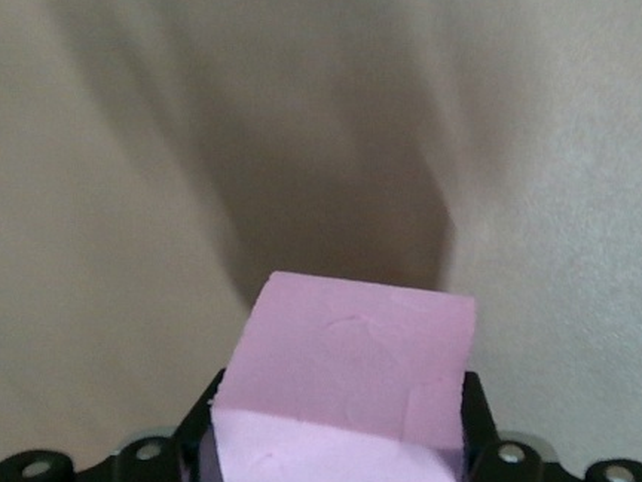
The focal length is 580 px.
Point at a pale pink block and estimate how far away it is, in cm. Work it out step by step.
Pixel: (367, 357)
Edge pixels: (241, 338), (463, 375)
Apparent size = √((463 - 241)² + (375 - 338)²) = 225 px
True size ≈ 5.3 cm
Distance = focal length × true size / apparent size = 580 × 5.3 / 225 = 13.7 cm
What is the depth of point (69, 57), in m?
0.191
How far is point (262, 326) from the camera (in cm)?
14.1
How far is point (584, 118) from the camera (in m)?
0.174
